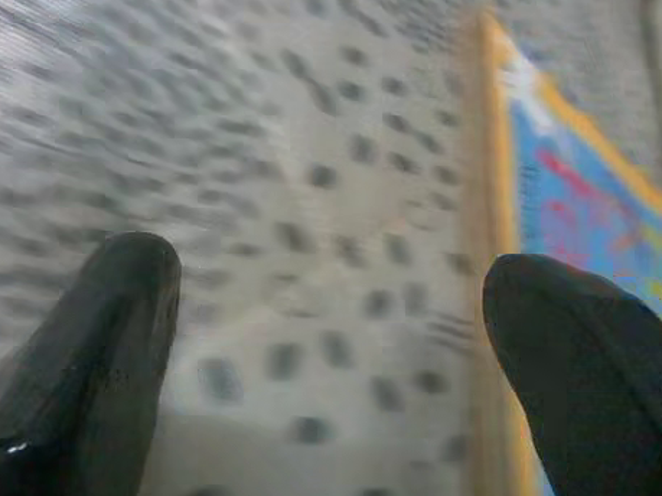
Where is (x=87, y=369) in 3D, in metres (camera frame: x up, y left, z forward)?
(-0.013, 0.026, 0.062)

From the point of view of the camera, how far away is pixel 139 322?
2.93 inches

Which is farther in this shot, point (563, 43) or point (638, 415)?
point (563, 43)

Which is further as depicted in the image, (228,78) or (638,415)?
(228,78)

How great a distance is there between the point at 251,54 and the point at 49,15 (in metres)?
0.042

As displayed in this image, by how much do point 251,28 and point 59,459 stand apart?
0.329ft

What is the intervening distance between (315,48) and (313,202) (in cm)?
4.0

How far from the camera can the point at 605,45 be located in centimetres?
27.2

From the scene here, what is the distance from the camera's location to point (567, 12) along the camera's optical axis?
0.249 m

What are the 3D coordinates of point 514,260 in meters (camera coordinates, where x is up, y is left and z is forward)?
(-0.002, -0.032, 0.105)

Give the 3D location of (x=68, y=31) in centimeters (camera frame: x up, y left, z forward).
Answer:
(3.9, 4.7, 10.0)

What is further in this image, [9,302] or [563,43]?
[563,43]

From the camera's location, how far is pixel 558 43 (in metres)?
0.230

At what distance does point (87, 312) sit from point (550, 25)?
218 millimetres

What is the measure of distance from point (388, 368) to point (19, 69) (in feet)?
0.296

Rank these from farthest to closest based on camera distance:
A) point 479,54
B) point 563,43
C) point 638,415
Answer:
point 563,43 > point 479,54 > point 638,415

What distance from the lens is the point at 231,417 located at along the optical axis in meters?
0.100

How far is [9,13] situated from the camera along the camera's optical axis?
0.094 metres

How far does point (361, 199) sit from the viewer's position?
0.443 feet

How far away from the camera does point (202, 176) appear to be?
110 mm

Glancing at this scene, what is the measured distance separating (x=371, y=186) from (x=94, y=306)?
81mm

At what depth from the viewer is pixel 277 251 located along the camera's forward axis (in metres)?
0.117

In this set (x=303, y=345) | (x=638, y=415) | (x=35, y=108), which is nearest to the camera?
(x=638, y=415)
